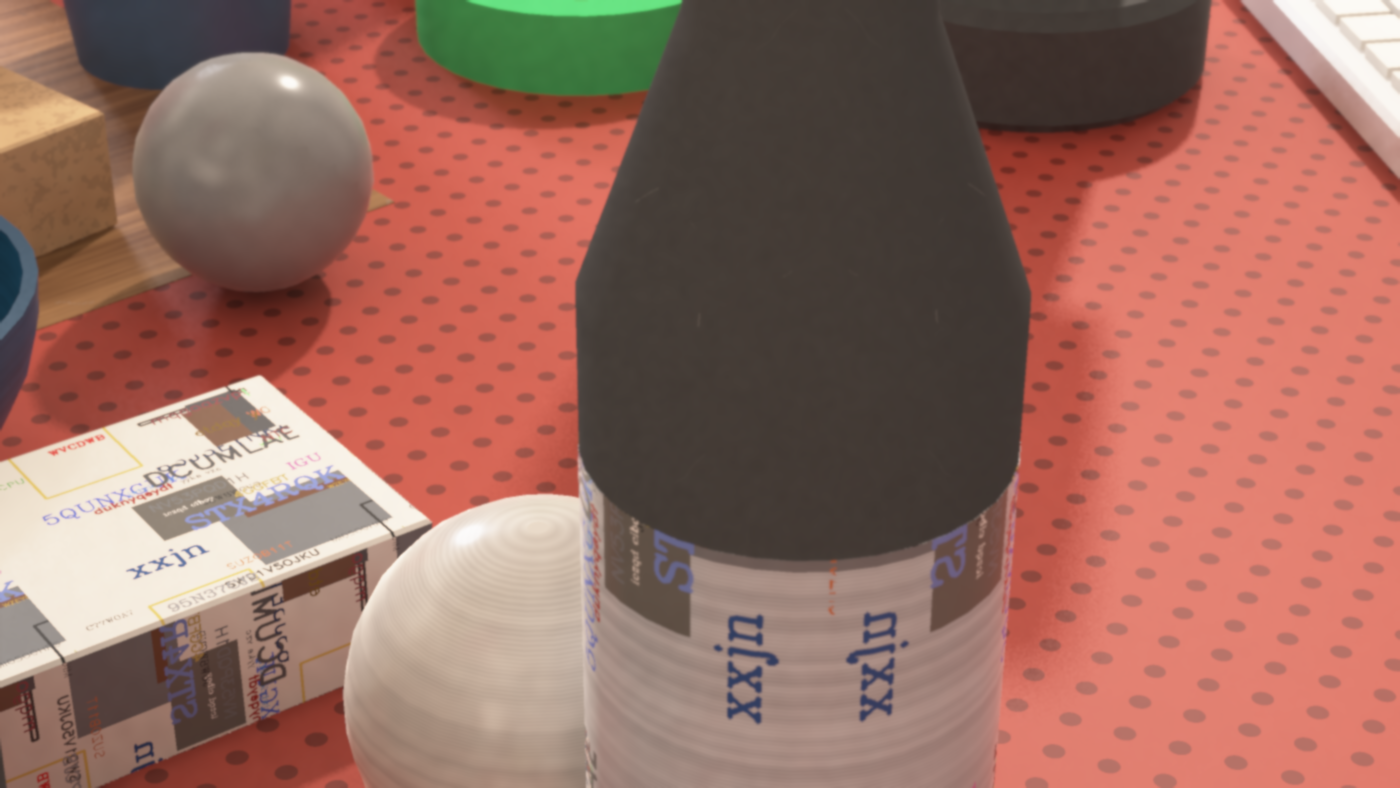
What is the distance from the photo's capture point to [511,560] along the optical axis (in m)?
0.41

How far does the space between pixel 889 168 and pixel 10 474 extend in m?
0.25

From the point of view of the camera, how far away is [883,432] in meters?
0.32

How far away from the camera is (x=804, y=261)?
12.28 inches

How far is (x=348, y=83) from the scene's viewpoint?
0.73 m

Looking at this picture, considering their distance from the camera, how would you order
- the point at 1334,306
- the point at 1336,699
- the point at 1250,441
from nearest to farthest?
the point at 1336,699 → the point at 1250,441 → the point at 1334,306

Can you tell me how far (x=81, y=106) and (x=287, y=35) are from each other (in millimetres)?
117

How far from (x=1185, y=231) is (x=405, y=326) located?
0.20m

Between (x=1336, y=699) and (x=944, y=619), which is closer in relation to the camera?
(x=944, y=619)

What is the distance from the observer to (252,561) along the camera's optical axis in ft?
1.56

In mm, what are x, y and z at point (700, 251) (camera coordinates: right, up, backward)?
(0, 17, -316)

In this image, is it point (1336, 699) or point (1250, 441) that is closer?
point (1336, 699)

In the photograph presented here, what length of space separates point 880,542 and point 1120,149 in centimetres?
39.1

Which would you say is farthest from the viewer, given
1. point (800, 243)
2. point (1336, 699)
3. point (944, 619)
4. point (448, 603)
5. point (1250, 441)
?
point (1250, 441)

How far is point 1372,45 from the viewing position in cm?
71.7

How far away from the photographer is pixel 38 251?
641mm

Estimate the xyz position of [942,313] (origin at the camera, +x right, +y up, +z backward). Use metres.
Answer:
(0.030, 0.010, -0.318)

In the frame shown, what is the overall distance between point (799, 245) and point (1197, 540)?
0.25 m

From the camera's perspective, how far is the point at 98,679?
456 mm

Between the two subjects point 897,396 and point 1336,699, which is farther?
point 1336,699

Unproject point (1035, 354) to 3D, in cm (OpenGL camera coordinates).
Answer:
(7.8, 0.9, -60.3)

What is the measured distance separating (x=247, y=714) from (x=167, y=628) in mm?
29

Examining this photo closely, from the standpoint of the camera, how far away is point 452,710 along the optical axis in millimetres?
406
